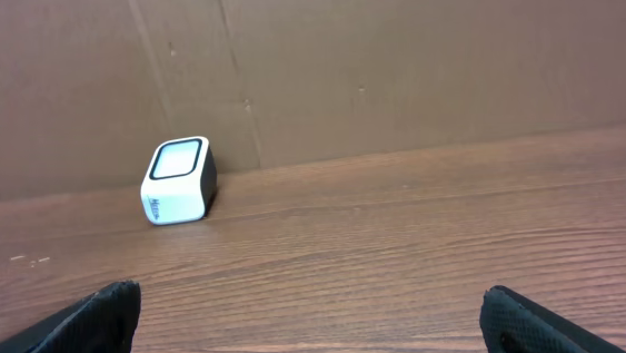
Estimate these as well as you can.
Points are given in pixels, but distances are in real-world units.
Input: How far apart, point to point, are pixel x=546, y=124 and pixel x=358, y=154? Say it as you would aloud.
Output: Thirty-one centimetres
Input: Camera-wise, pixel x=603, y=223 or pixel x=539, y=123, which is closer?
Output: Pixel x=603, y=223
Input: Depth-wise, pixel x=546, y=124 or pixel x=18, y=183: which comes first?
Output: Pixel x=546, y=124
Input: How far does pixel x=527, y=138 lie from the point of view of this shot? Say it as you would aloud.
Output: Fifty-nine centimetres
